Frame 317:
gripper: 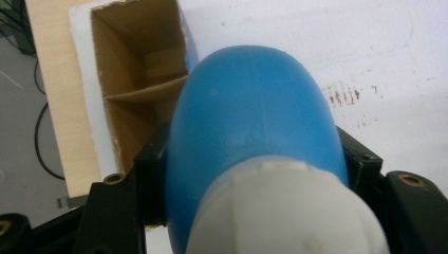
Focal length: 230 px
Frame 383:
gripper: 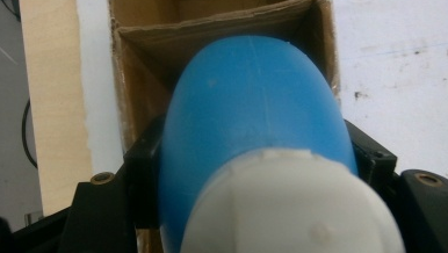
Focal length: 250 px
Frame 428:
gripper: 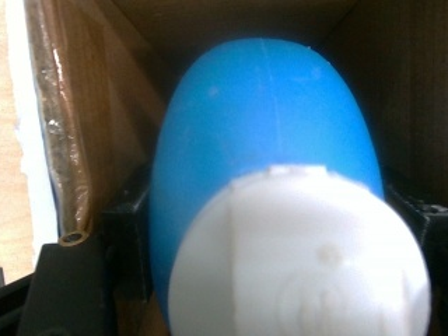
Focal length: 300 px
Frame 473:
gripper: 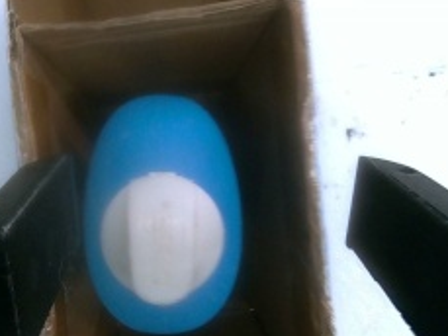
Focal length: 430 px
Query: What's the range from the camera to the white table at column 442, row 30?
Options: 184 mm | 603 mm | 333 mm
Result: 333 mm
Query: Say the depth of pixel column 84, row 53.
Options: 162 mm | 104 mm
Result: 162 mm
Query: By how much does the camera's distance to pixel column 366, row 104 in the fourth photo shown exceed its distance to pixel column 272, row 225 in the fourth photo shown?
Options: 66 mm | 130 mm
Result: 130 mm
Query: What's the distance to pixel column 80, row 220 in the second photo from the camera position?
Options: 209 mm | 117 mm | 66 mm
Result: 66 mm
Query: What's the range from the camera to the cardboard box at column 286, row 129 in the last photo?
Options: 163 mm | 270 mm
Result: 163 mm
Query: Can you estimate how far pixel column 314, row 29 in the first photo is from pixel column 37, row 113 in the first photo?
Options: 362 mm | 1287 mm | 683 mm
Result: 1287 mm
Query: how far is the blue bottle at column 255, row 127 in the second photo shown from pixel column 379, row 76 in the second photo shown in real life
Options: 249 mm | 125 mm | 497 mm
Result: 249 mm
